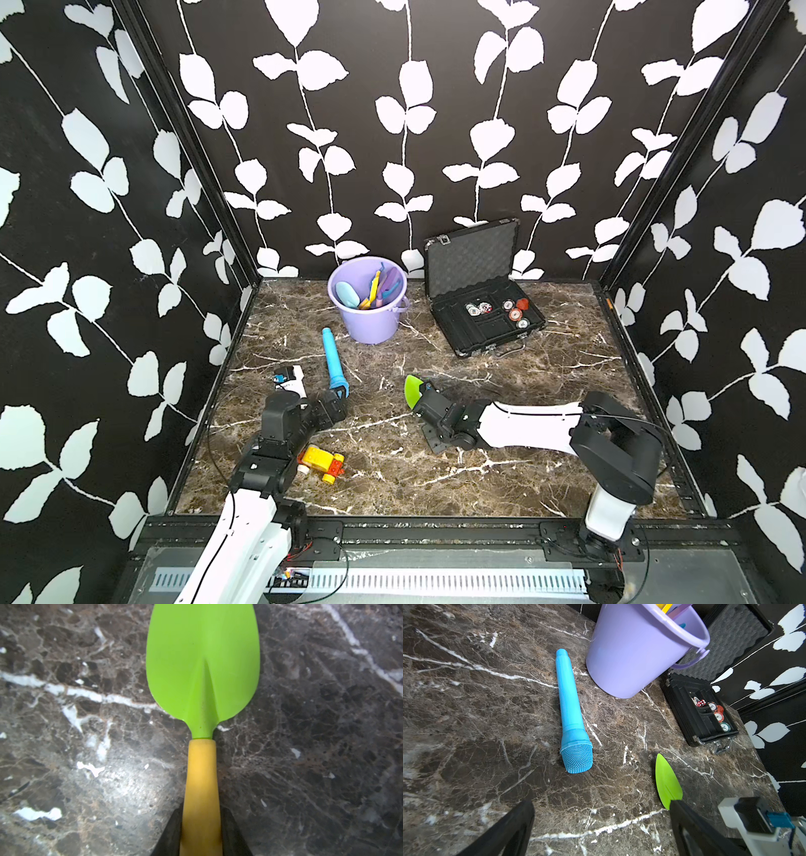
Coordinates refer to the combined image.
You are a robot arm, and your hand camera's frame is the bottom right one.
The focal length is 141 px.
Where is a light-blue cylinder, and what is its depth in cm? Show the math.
Location: (570, 706)
Edges: (572, 668), (577, 773)
Apparent size = sqrt((577 - 572)**2 + (773 - 668)**2) = 105 px
Actual size ~ 18.5 cm
Depth = focal length * actual size / apparent size = 141 * 18.5 / 105 = 24.8 cm
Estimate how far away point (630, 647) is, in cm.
22.3
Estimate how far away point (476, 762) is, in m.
0.175
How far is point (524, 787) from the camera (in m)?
0.187
